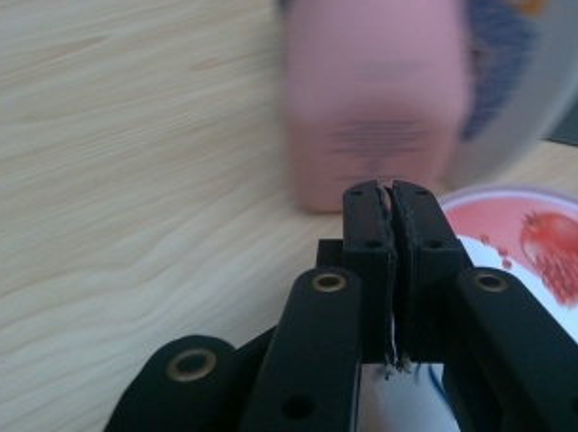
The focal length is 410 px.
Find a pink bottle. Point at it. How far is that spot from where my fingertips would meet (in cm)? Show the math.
Where the fingertips would meet: pixel (382, 232), depth ~ 11.4 cm
Pink bottle: pixel (376, 86), depth ~ 13.3 cm
Ahead = object depth - fingertip depth = 13.3 - 11.4 = 1.9 cm
Right of the fingertips ~ 0.0 cm
Down from the fingertips ~ -4.6 cm
Total distance = sqrt(ahead**2 + right**2 + down**2) = sqrt(1.9**2 + 0.0**2 + (-4.6)**2) = 5.0 cm
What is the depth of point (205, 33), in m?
0.265
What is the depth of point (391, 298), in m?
0.083
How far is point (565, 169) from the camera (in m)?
0.223
